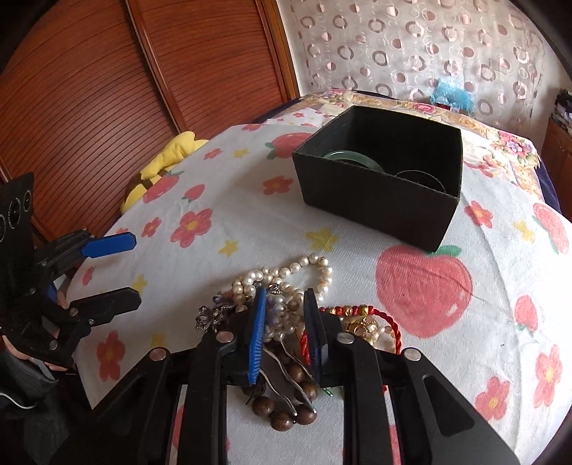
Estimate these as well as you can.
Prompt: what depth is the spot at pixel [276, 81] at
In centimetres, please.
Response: 103.9 centimetres

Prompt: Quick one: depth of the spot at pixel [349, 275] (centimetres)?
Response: 15.2 centimetres

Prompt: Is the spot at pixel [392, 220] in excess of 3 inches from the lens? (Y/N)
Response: Y

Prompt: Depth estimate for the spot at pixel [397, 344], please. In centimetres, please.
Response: 10.5 centimetres

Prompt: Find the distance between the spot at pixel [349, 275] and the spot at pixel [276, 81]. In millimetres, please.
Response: 1307 millimetres

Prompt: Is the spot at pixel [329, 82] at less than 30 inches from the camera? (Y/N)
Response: N

